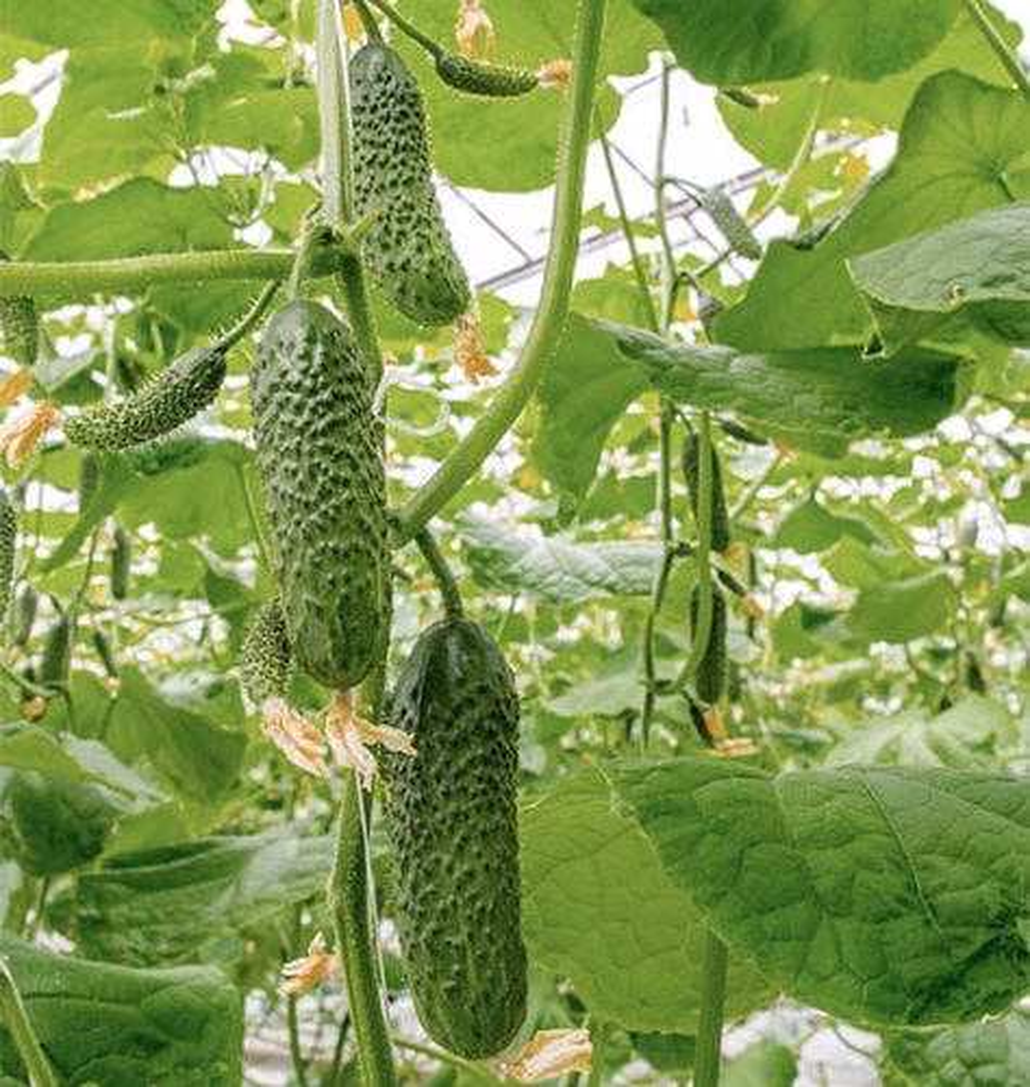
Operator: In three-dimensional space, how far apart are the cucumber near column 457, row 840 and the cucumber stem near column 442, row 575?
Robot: about 72 millimetres
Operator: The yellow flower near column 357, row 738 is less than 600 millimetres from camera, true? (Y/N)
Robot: Y
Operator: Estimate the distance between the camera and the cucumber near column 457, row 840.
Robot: about 482 millimetres
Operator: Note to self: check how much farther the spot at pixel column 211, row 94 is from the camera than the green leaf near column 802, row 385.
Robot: about 260 millimetres
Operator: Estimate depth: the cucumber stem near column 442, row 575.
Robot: about 509 millimetres
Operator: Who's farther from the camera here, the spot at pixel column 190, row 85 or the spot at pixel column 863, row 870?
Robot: the spot at pixel column 190, row 85
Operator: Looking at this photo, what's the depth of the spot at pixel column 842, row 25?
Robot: about 661 millimetres
